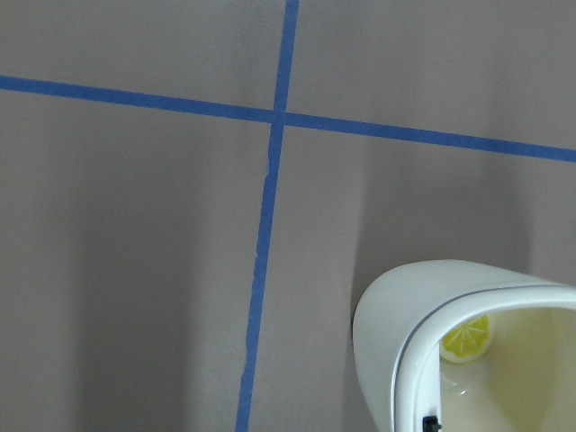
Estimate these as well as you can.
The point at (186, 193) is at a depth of 13 inches.
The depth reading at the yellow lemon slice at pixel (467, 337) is 13 inches.
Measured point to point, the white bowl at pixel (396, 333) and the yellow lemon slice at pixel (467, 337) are 5 inches apart.
